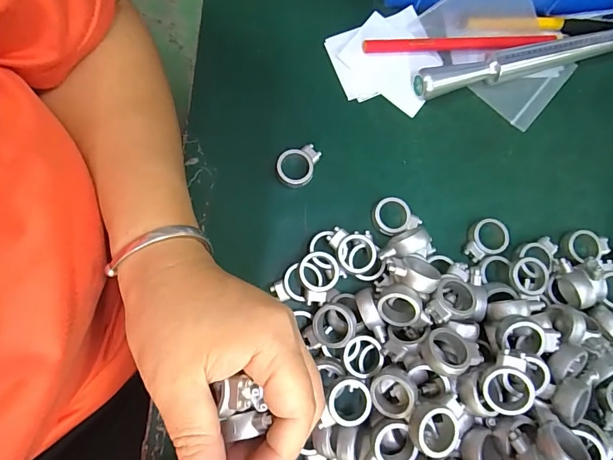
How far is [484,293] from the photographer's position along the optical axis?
252 millimetres

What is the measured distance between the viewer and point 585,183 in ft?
0.976

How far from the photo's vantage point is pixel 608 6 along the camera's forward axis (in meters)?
0.307

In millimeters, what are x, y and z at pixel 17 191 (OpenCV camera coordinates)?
(-110, -15, 148)

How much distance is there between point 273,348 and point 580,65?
33.2 cm

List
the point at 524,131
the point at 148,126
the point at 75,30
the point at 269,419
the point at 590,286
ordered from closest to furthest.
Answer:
the point at 269,419 → the point at 75,30 → the point at 148,126 → the point at 590,286 → the point at 524,131

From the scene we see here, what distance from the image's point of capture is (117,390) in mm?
322

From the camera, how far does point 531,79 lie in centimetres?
30.6

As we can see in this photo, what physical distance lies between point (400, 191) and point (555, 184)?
123 millimetres

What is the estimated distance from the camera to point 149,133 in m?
0.220

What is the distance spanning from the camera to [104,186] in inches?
7.89

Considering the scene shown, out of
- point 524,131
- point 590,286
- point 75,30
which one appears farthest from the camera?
point 524,131

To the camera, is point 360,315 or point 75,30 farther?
point 360,315

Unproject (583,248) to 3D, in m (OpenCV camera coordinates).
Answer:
(0.203, 0.013, 0.284)

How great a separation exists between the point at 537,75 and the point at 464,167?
0.325ft

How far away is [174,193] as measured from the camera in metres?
0.206

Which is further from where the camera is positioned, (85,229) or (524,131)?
(524,131)

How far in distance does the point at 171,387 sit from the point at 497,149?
10.80 inches

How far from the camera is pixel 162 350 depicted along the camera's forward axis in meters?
0.161

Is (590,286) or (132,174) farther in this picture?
(590,286)

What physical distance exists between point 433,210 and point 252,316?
17.2 cm

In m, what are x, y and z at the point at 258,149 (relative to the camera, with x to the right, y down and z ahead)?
(-0.035, -0.059, 0.283)

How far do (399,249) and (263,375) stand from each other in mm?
123
